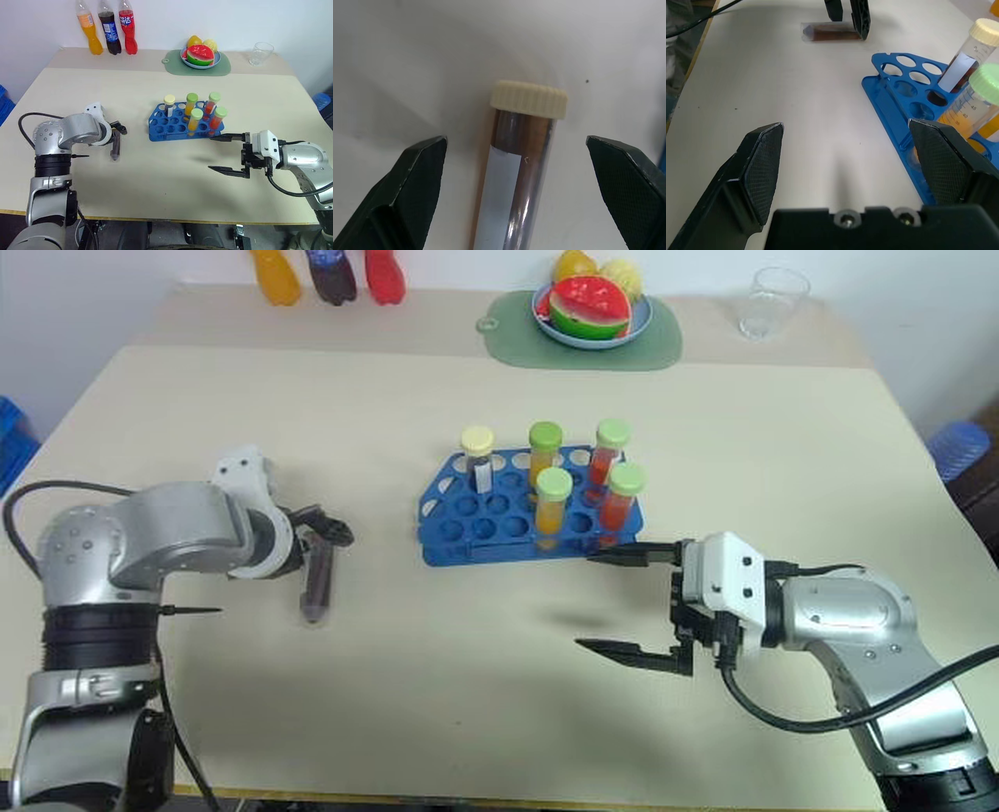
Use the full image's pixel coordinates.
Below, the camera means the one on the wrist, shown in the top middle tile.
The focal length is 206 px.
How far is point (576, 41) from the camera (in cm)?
11.6
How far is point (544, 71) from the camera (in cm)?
11.4
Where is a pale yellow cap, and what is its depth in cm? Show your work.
Pixel: (529, 98)
Edges: (492, 93), (566, 105)
Size in pixels = √((566 − 492)² + (105 − 93)²) = 75 px
Actual size ≈ 3.7 cm
Depth = focal length × actual size / size in pixels = 206 × 3.7 / 75 = 10.2 cm
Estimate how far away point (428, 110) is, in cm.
10.4
